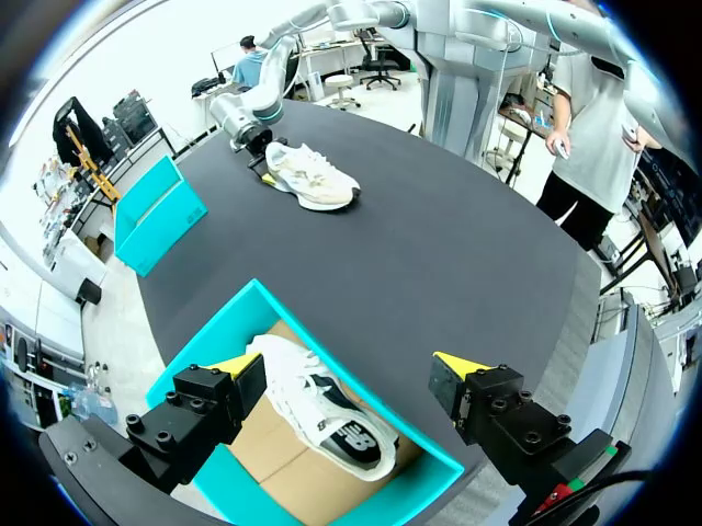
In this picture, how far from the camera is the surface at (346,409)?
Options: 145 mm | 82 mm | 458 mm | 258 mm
258 mm
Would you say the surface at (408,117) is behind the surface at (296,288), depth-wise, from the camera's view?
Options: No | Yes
Yes
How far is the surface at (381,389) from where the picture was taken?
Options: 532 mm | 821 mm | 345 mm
345 mm
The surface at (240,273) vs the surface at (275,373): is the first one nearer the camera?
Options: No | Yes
No
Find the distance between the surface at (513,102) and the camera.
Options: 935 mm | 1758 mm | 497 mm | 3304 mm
935 mm
